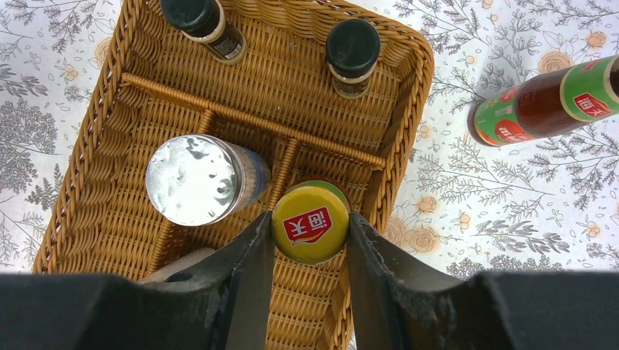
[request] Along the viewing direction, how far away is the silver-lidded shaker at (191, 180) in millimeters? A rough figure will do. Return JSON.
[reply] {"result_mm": 192}
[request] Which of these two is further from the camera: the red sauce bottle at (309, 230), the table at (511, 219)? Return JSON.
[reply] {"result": "table"}
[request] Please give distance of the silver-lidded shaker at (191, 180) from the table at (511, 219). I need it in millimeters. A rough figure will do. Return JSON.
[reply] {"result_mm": 338}
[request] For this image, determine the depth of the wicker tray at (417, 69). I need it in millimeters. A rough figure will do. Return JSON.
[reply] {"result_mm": 288}
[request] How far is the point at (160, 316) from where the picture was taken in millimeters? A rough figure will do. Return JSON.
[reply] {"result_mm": 43}
